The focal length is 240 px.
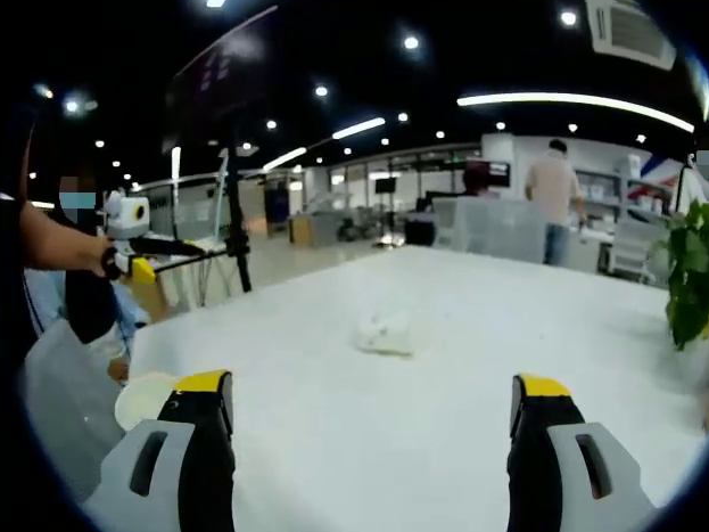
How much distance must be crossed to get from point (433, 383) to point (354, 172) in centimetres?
595.8

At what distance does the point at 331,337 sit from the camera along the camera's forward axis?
0.419 metres

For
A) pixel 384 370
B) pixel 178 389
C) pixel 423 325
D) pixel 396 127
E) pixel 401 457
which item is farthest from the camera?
pixel 396 127

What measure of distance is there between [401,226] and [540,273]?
5030mm

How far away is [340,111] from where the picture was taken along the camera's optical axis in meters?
3.773

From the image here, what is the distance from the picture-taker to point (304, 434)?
21.4 cm

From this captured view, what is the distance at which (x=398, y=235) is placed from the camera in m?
5.541

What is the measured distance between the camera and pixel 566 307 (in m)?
0.410

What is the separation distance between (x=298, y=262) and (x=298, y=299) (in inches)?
147.25

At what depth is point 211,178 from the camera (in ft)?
17.440

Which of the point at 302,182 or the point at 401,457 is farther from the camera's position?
the point at 302,182

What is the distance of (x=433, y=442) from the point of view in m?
0.190

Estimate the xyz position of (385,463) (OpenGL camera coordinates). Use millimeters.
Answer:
(26, -190, -174)

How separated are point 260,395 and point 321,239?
17.596ft

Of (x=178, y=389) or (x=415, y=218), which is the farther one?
(x=415, y=218)

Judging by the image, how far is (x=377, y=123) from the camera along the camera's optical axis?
13.116ft

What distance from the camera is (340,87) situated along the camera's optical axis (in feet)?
9.585

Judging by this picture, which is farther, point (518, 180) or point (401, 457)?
point (518, 180)

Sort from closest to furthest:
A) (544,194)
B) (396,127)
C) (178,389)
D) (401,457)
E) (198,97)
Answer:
1. (178,389)
2. (401,457)
3. (198,97)
4. (544,194)
5. (396,127)

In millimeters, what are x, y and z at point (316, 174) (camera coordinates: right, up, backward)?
(-973, 2311, -5787)

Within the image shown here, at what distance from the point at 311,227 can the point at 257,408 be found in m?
5.308

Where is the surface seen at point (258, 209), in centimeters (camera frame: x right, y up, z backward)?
(-253.4, 149.9, -590.5)

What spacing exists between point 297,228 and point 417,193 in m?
3.018
